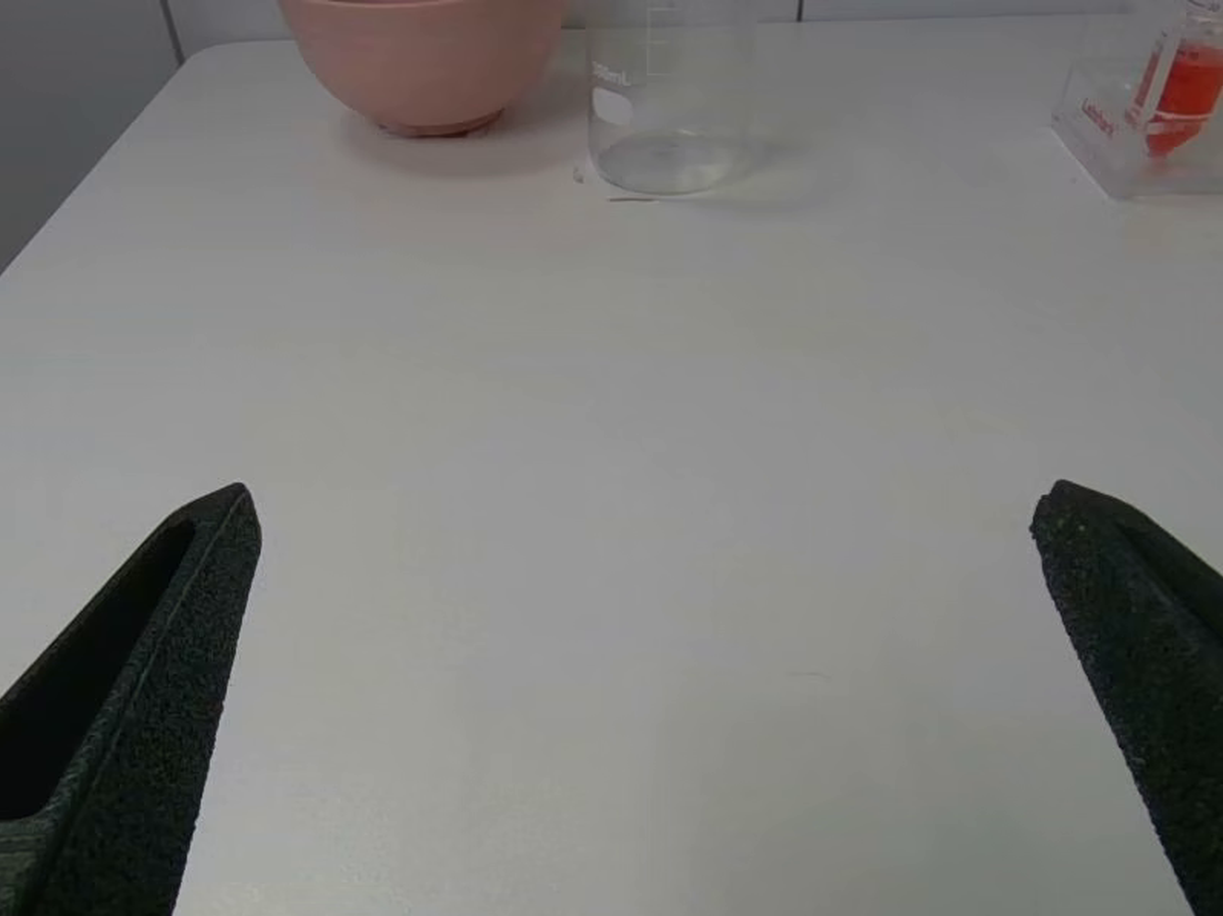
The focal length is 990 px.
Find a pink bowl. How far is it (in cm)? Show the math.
Pixel: (425, 63)
Opposite edges: (310, 68), (543, 68)
Apparent size = 543 - 310 = 233 px
Physical size ~ 11.4 cm
Depth = focal length * physical size / apparent size = 990 * 11.4 / 233 = 48.4 cm
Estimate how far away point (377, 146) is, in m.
0.506
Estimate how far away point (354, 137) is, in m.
0.513
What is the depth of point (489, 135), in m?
0.508
